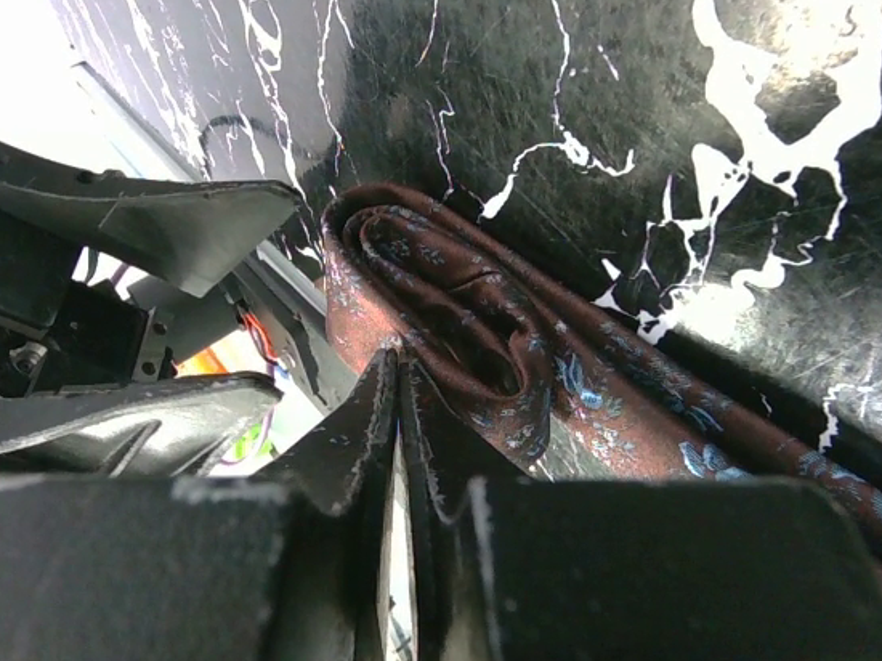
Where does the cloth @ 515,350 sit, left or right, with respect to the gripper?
right
